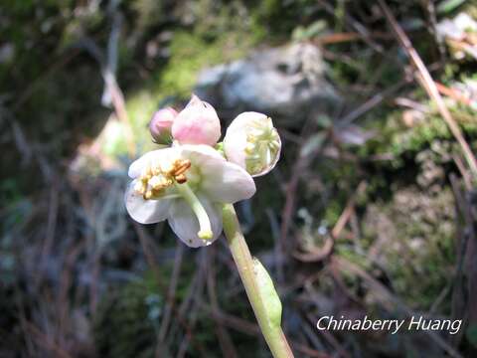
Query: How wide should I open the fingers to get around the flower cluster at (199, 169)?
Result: 18 millimeters
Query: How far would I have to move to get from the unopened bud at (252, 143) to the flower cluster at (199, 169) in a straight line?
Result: 6 millimeters
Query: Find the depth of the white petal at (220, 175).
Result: 77 millimeters
